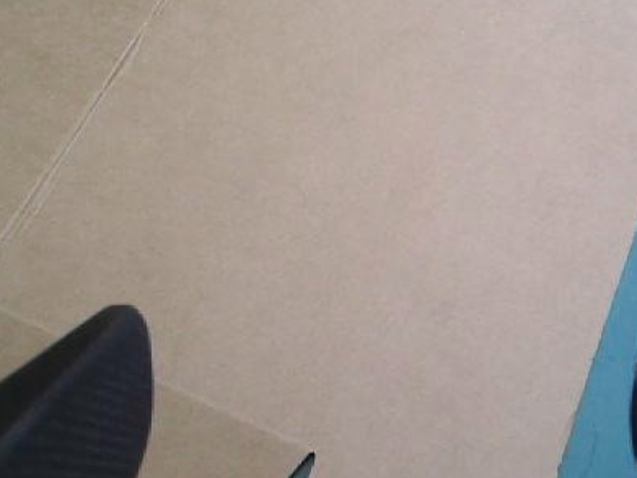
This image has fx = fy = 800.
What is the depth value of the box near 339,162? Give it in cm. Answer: Depth: 40.7 cm.
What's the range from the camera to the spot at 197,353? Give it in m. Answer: Around 0.381 m.
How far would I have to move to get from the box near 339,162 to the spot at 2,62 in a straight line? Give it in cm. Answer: That's roughly 18.9 cm.
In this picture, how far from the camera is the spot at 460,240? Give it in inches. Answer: Approximately 15.3 in.
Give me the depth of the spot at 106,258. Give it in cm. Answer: It's roughly 39.9 cm from the lens.
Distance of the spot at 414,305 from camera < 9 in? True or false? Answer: false
